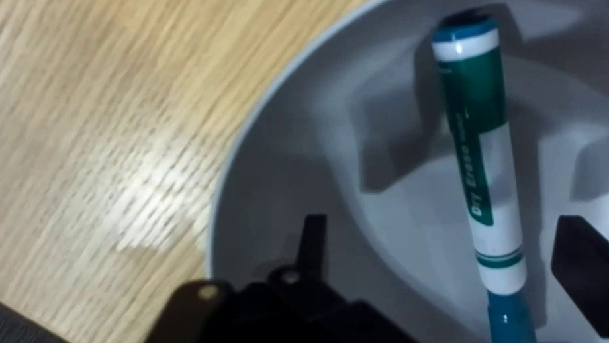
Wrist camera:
1. The grey bowl at (284, 208) — depth, in centimetres? Format: JSON
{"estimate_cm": 16.3}
2. Tell which is farther away: the green marker at (482, 142) or the spot at pixel (435, 239). Format: JSON
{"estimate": "spot at pixel (435, 239)"}
3. what is distance of the spot at pixel (227, 279) to the camera
(Unit: centimetres) Format: JSON
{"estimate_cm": 13.3}
4. Give me the depth of the spot at pixel (14, 279). (Unit: centimetres) Format: JSON
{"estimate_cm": 21.9}
5. Compute the depth of the spot at pixel (294, 128) in camera coordinates. (Unit: centimetres) Format: JSON
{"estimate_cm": 15.3}
6. checking depth order, the spot at pixel (0, 129) or the spot at pixel (504, 280) nearer the camera? Format: JSON
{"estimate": "spot at pixel (504, 280)"}
7. is the spot at pixel (31, 249) further away than 50 centimeters from cam
Format: JSON
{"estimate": false}
8. What's the spatial distance between the grey bowl at (284, 208) and the green marker at (482, 142), in centimetres? Format: JSON
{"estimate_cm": 6.8}
